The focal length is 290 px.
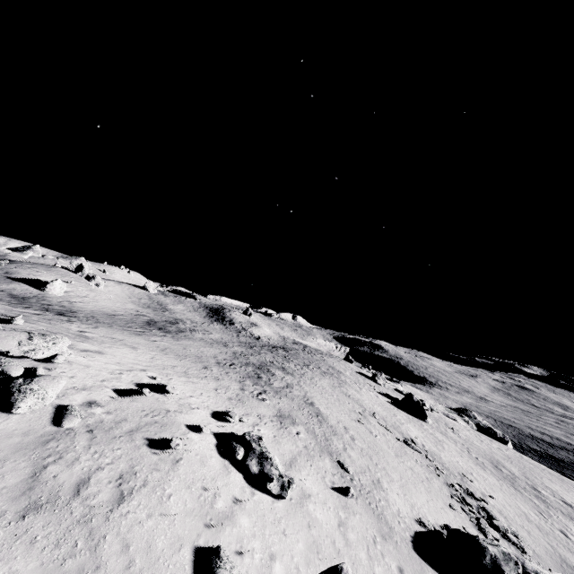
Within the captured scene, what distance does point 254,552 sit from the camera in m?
8.77

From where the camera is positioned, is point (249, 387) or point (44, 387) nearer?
point (44, 387)

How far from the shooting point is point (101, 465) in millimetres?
8688

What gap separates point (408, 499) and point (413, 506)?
552mm

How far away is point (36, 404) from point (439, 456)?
35.7 m

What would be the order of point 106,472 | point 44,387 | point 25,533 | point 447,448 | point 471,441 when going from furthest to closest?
point 471,441 > point 447,448 > point 44,387 > point 106,472 > point 25,533

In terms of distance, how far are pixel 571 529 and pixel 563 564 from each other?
9.57 metres

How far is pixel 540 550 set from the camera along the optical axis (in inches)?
854

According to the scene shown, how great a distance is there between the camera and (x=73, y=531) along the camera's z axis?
6957 millimetres

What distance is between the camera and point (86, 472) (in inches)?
332

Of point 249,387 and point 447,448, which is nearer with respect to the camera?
point 249,387

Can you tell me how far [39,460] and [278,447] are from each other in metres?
10.8

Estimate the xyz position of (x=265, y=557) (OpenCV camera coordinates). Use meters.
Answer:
(-0.68, 8.35, 8.87)

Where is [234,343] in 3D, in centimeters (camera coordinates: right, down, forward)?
(-917, 980, 5016)

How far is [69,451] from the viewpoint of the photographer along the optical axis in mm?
8766

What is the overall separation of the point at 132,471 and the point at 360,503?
11808 millimetres

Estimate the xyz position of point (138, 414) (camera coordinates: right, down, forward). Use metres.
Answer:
(-6.18, 5.32, 11.95)

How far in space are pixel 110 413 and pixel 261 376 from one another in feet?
64.6

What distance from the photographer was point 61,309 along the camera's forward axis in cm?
3334

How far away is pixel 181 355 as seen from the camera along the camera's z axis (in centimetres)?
2731

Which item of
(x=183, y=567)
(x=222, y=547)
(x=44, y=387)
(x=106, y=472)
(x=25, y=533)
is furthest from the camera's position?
(x=44, y=387)

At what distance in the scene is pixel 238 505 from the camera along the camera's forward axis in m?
10.1

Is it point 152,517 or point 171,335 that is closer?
point 152,517
